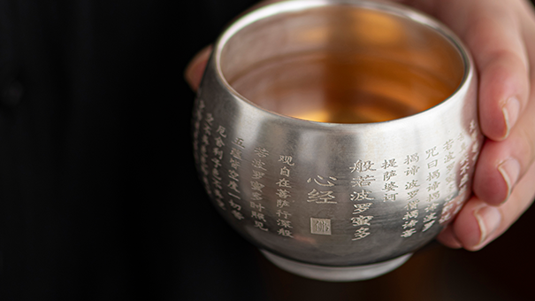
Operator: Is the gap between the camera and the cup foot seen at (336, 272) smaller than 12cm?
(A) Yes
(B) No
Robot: (B) No
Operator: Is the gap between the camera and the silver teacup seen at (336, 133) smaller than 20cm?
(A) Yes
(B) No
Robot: (B) No
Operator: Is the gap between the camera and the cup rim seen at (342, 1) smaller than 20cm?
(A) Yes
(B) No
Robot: (B) No
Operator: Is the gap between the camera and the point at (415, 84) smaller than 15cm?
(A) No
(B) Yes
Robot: (A) No
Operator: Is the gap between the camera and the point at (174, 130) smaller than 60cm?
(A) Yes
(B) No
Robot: (A) Yes
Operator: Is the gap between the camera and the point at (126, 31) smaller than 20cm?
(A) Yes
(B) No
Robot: (B) No
